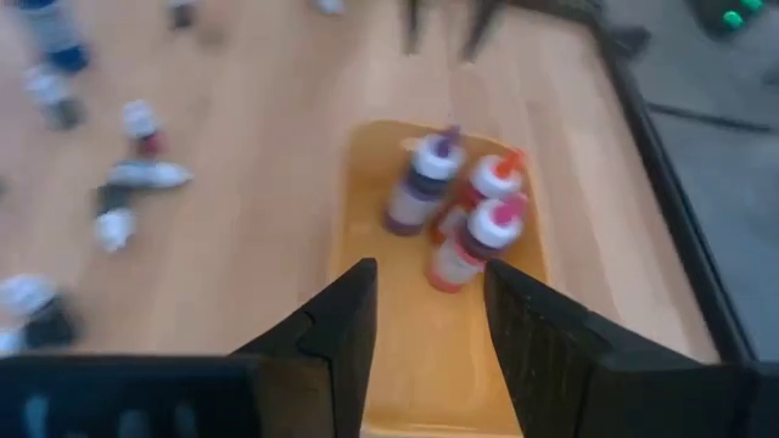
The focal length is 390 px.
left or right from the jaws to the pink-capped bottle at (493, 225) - Right
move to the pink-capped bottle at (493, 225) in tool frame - Right 54 mm, down 33 mm, forward 130 mm
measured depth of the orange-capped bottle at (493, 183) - 259 mm
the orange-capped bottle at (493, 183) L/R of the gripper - Right
